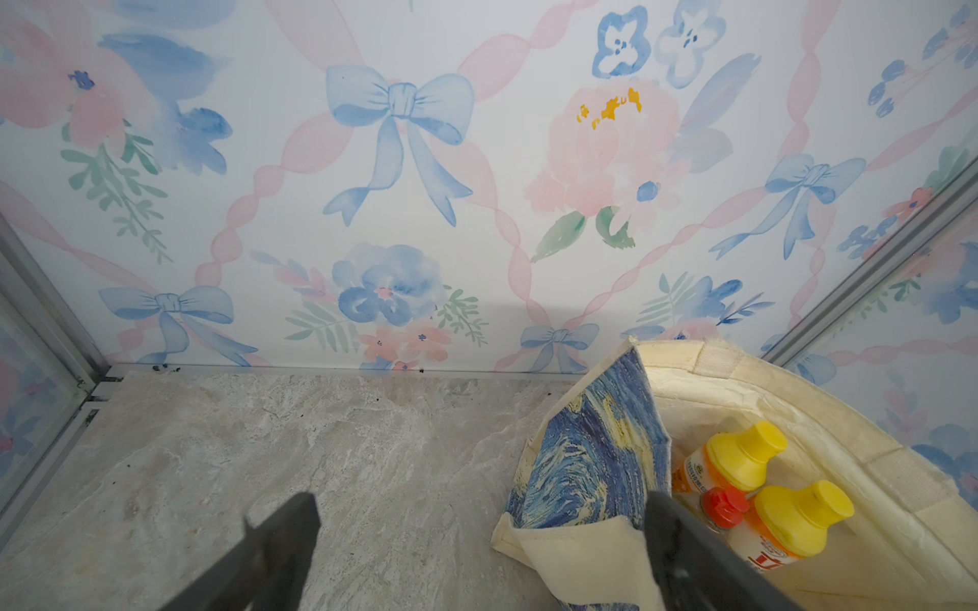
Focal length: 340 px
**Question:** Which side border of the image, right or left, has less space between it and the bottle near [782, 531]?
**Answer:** Right.

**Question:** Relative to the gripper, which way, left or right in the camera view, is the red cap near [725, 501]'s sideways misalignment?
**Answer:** Right.

